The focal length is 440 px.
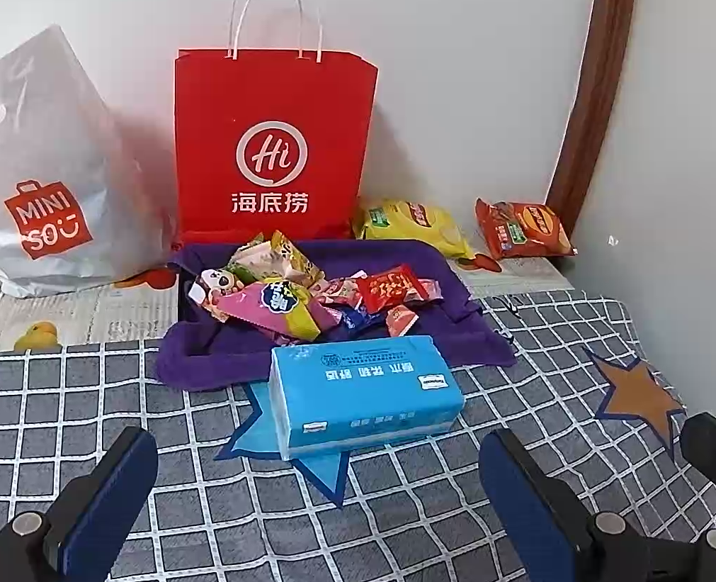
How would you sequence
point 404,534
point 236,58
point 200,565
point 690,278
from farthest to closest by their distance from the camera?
point 690,278 → point 236,58 → point 404,534 → point 200,565

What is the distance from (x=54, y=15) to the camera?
1.234ft

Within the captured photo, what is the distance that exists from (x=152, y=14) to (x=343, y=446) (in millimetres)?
554

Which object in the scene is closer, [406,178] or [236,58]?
[236,58]

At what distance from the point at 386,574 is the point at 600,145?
30.94 inches

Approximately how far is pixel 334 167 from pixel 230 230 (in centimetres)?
15.3

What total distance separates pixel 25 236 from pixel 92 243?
86mm

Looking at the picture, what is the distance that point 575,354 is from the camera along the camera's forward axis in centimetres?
52.0

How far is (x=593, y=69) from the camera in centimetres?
64.2

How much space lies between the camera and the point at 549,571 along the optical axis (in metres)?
0.069

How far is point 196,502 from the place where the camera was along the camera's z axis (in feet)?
0.962

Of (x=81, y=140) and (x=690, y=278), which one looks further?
(x=690, y=278)

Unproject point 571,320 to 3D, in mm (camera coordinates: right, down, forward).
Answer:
(314, 40, 584)

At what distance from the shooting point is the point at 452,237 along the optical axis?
0.657 m

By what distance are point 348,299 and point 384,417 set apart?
17.4cm

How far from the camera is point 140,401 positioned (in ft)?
1.160

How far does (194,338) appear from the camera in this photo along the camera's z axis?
404 millimetres

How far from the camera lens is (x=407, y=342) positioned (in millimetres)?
404

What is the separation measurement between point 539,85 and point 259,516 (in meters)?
0.770

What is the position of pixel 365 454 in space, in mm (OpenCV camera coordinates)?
(8, 142, 362)

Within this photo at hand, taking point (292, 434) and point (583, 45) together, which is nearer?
point (292, 434)

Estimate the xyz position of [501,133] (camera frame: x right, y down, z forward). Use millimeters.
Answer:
(257, -277, 706)

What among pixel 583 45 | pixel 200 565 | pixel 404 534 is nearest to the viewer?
pixel 200 565
